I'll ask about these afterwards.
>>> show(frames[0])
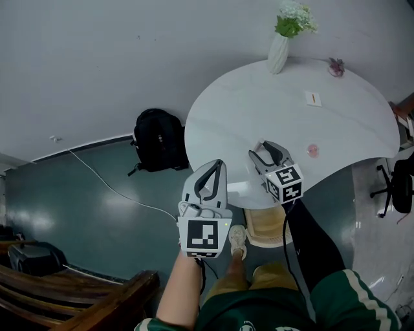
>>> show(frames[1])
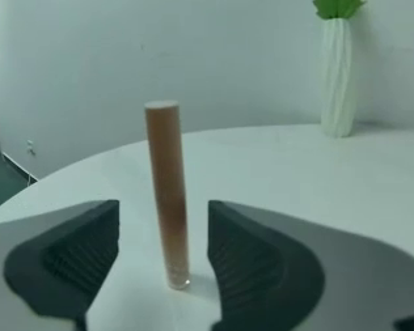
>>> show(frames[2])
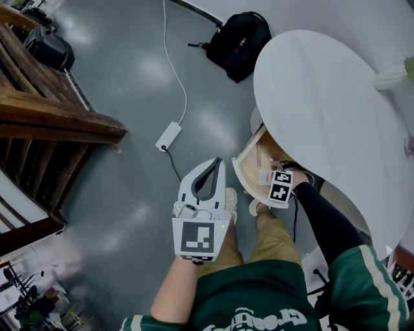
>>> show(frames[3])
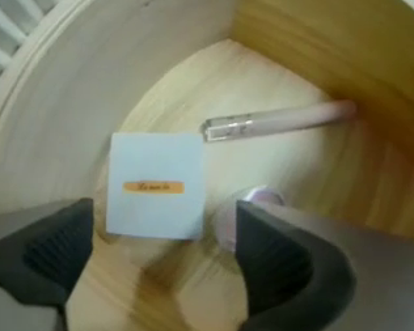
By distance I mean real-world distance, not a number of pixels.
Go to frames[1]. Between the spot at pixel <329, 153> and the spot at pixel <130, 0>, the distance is 671 mm.
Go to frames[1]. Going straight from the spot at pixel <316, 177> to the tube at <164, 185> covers 217 mm.
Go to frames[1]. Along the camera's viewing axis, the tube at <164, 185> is 99 mm out.
